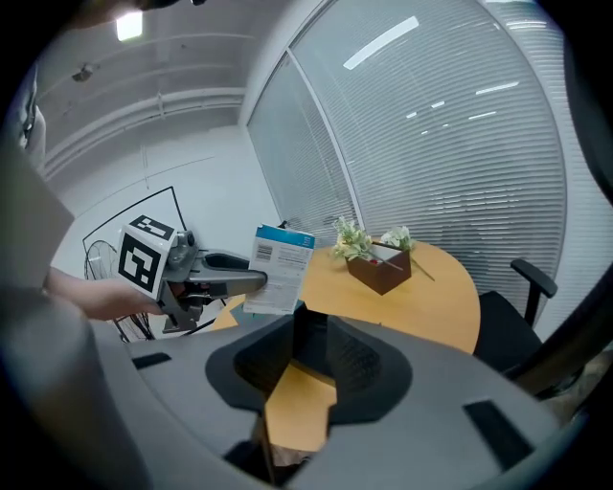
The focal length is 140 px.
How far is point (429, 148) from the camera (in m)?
0.450
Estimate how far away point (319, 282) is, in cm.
57.5
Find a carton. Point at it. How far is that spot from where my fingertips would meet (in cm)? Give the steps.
Where the fingertips would meet: at (300, 313), depth ≈ 10.7 cm
Carton: at (277, 271), depth ≈ 20.8 cm
Ahead = object depth − fingertip depth = 20.8 − 10.7 = 10.1 cm
Right of the fingertips ≈ -4.0 cm
Down from the fingertips ≈ -1.4 cm
Straight-line distance = √(ahead² + right² + down²) = √(10.1² + (-4.0)² + (-1.4)²) = 11.0 cm
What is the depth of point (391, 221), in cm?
74.8
